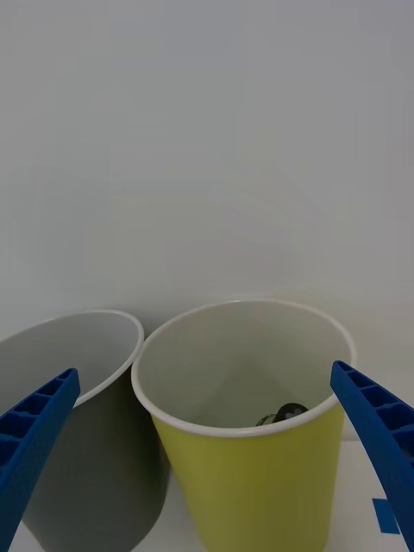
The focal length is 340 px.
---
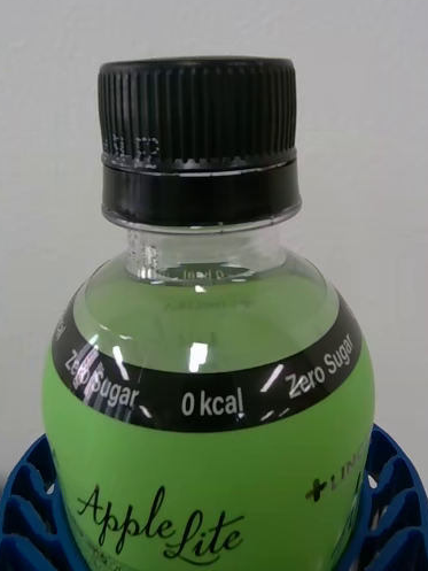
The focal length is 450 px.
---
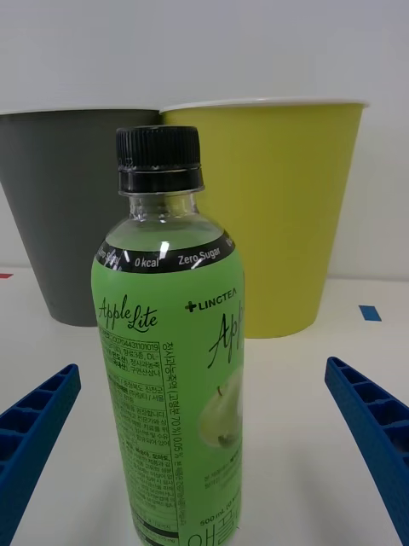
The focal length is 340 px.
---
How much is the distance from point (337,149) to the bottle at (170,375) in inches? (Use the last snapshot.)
It comes to 10.1 inches.

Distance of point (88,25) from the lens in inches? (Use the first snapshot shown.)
Estimated at 13.3 inches.

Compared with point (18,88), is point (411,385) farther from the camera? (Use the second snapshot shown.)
Yes

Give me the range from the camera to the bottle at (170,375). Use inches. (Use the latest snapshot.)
4.8 inches from the camera.

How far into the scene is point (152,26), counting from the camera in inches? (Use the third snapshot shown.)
Maybe 16.4 inches.

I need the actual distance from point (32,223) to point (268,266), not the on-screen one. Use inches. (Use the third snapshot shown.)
I'd say 9.7 inches.

